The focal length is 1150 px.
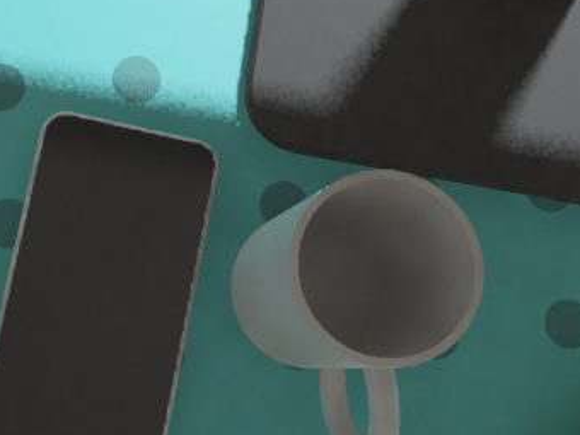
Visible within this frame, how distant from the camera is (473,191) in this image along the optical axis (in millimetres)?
512

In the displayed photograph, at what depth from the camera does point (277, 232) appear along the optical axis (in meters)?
0.413

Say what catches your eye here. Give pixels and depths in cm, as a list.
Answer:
- mug [364, 290]: 49.1 cm
- phone [94, 318]: 46.0 cm

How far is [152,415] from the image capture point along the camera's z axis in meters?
0.460

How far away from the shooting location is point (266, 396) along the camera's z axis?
1.574 ft

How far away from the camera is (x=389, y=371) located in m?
0.399

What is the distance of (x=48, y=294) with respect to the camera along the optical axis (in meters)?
0.456
